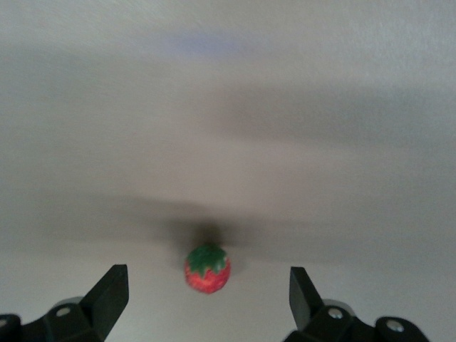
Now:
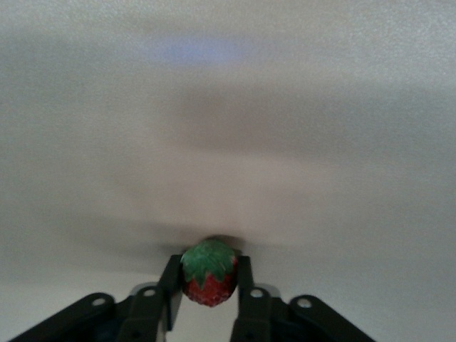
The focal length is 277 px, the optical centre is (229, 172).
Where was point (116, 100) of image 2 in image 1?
[141, 143]
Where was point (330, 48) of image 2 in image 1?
[298, 103]
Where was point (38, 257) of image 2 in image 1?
[79, 260]
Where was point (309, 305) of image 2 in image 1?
on the gripper
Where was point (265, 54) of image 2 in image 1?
[250, 108]
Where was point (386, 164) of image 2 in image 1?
[345, 184]
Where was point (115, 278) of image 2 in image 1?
[139, 275]
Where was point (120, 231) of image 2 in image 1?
[143, 239]
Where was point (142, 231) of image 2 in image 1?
[161, 239]
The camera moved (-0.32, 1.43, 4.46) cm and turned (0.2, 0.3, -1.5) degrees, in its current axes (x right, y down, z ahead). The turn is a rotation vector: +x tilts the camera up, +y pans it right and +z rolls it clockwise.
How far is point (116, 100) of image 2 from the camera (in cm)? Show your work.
In image 1: (141, 143)
Lens distortion: small
Without the rotation = (141, 143) rotated by (-0.2, -0.3, 1.5) degrees = (140, 142)
Parallax in y = 142 - 100 = 42 px
Pixels from centre = 142 - 172 = -30 px
Depth = (focal length * move down - pixels from centre * move ahead) / parallax = (277 * 1.43 - (-30) * 4.46) / 42 = (396.11 - (-133.8)) / 42 = 529.91 / 42 = 12.6 cm
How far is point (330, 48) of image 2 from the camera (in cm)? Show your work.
In image 1: (298, 103)
Lens distortion: small
Without the rotation = (298, 103) rotated by (-0.2, -0.3, 1.5) degrees = (298, 106)
Parallax in y = 106 - 48 = 58 px
Pixels from centre = 106 - 172 = -66 px
Depth = (focal length * move down - pixels from centre * move ahead) / parallax = (277 * 1.43 - (-66) * 4.46) / 58 = (396.11 - (-294.36)) / 58 = 690.47 / 58 = 11.9 cm
